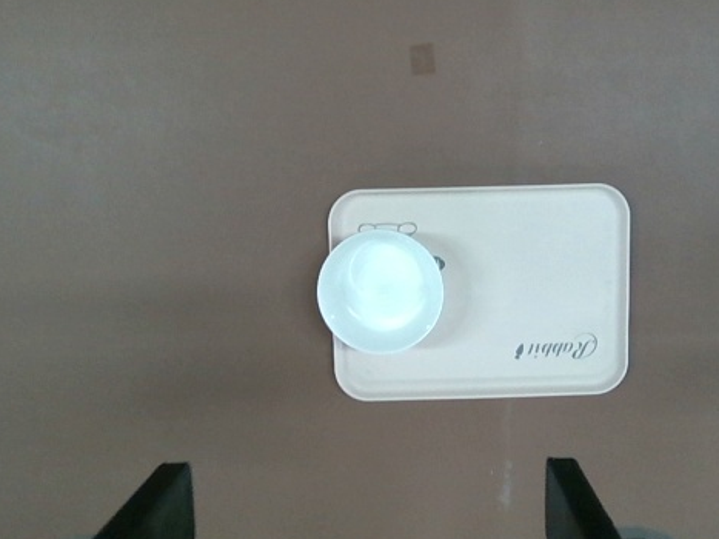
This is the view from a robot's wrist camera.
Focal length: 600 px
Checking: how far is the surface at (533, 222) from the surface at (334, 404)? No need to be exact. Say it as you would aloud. Twenty-eight centimetres.
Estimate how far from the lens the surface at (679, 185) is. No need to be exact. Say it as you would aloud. Fifty-eight centimetres.
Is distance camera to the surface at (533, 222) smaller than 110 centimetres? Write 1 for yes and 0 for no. 1
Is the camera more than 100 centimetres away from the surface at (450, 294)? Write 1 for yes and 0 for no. 0
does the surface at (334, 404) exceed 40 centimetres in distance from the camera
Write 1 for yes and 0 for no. 1
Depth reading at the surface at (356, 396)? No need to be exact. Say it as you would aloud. Sixty-four centimetres.
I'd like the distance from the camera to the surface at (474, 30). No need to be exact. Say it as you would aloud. Fifty-seven centimetres.
